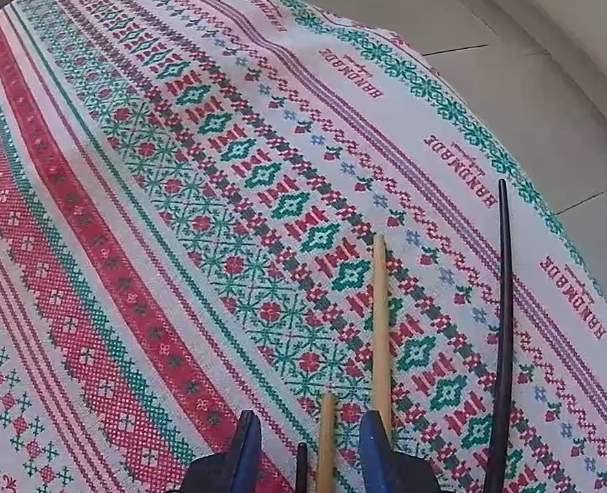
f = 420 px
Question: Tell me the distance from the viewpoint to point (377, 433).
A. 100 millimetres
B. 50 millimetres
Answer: A.

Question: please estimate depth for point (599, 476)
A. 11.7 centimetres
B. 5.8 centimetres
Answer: A.

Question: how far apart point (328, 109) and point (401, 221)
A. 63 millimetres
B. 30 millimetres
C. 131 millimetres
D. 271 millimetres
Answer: A.

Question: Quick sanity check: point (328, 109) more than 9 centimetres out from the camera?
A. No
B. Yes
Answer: B.

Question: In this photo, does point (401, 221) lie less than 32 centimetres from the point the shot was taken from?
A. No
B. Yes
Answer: B.

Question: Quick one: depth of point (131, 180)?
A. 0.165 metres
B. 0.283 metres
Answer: A.

